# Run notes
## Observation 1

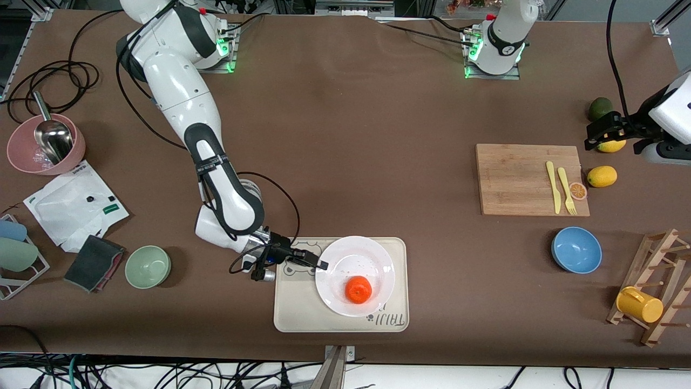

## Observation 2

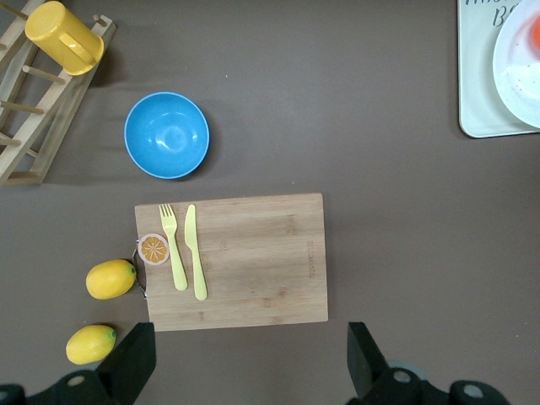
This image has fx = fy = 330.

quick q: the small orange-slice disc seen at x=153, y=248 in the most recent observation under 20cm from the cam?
Nope
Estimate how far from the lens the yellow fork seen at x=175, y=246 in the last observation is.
57.5cm or so.
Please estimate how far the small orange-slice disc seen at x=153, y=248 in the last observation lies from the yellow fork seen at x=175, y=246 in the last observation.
Estimated: 3.8cm.
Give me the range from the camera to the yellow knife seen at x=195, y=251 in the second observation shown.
57.9cm or so.
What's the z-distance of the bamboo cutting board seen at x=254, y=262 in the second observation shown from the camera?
About 58.6cm.
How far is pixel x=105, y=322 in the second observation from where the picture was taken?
I'd say 61.6cm.
